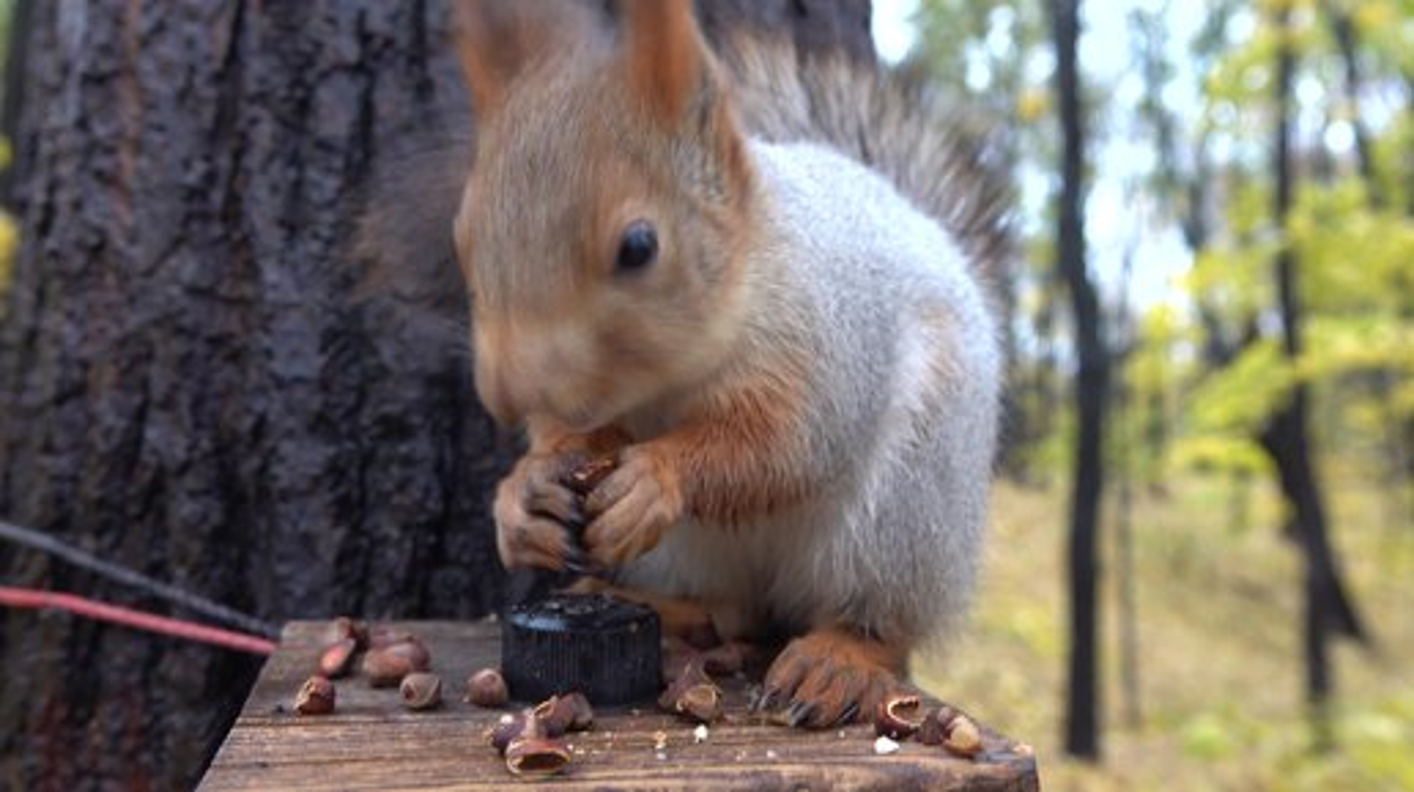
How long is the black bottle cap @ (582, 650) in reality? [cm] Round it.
3 cm

